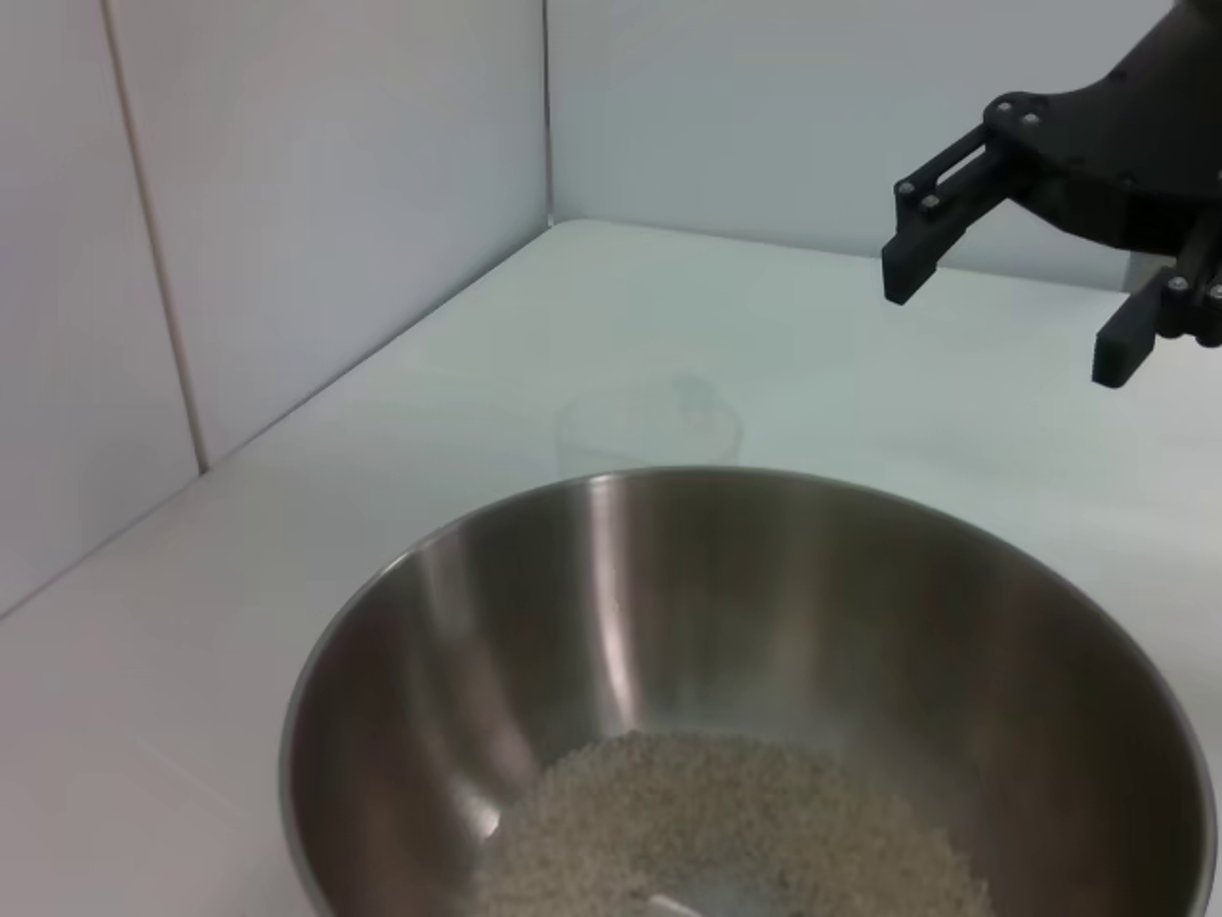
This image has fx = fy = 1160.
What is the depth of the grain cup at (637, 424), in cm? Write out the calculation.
Real size ~ 9.3 cm
Edge pixels: (556, 431), (737, 417)
Size in the image = sqrt((737 - 556)**2 + (431 - 417)**2) = 182 px
Depth = focal length * real size / size in the image = 1160 * 9.3 / 182 = 59.3 cm
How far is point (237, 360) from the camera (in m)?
0.554
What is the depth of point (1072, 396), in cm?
60.7
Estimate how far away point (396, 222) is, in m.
0.656
